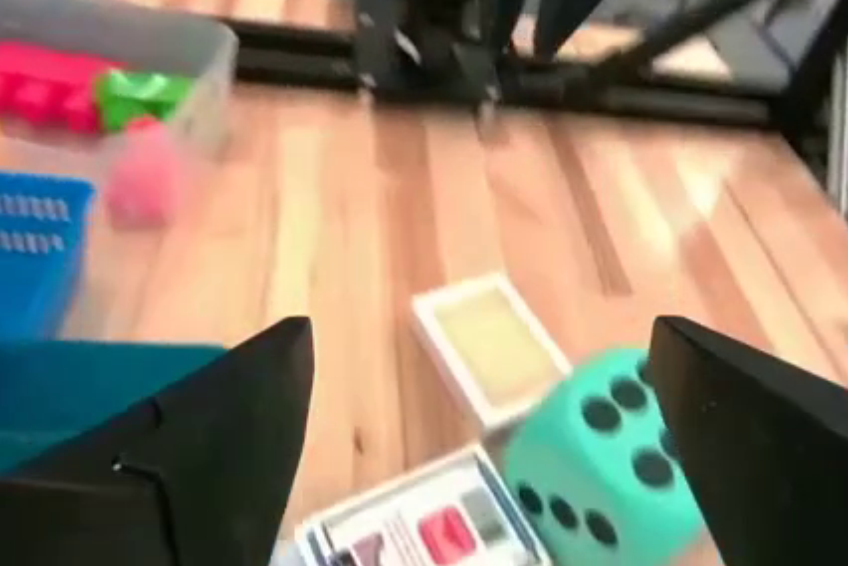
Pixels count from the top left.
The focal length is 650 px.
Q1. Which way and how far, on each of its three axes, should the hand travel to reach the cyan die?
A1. 2.2 inches to the right, 4.7 inches down, 4.5 inches forward

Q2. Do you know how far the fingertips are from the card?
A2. 10.3 inches

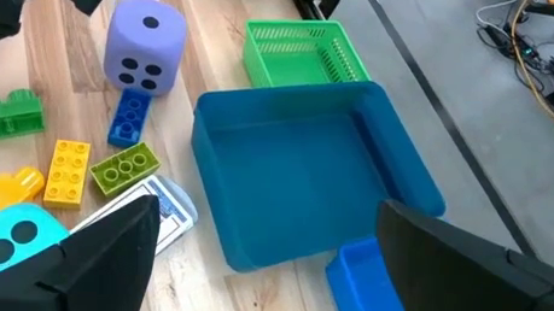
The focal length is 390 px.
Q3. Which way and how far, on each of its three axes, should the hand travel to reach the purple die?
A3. 4.0 inches to the left, 0.7 inches up, 12.5 inches forward

